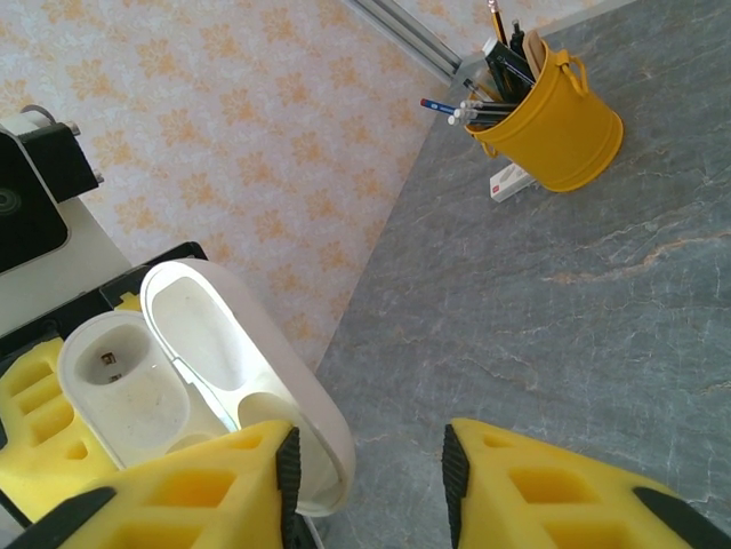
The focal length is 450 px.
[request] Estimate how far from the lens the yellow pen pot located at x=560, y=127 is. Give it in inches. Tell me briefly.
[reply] Along the camera's viewing axis, the yellow pen pot located at x=560, y=127 is 15 in out.
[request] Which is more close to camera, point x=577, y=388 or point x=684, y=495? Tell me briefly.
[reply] Of point x=577, y=388 and point x=684, y=495, the one in front from the camera's view is point x=684, y=495.
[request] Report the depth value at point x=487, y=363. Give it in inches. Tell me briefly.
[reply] Point x=487, y=363 lies at roughly 17 in from the camera.
